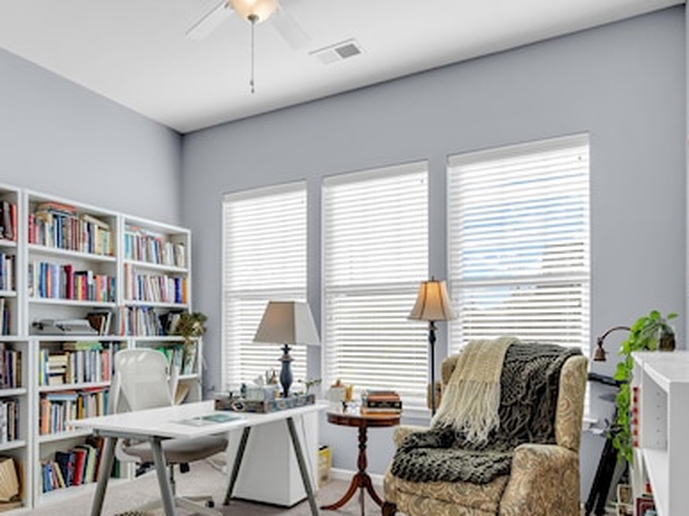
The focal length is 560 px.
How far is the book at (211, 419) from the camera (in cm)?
264.7
